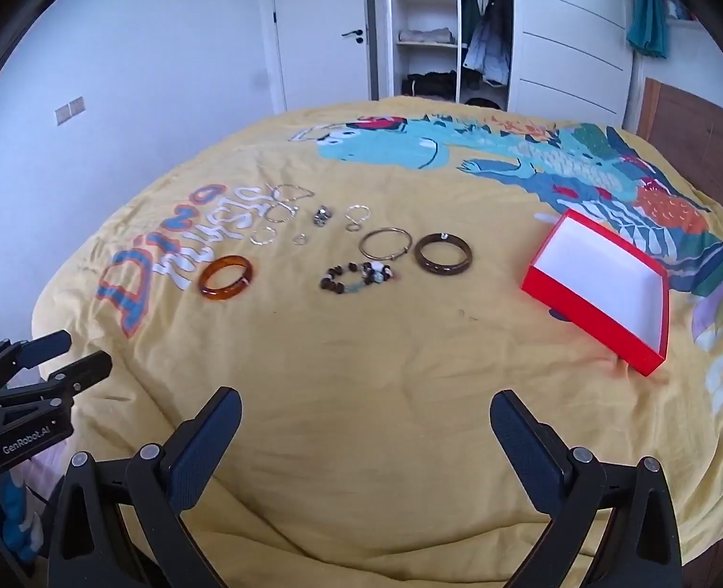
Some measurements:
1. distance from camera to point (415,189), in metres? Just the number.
0.411
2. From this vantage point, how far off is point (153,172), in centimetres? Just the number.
121.9
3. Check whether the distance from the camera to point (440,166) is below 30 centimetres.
no
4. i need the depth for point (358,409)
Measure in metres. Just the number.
0.218
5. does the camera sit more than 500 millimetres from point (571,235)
no
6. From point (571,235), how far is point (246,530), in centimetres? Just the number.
46.6
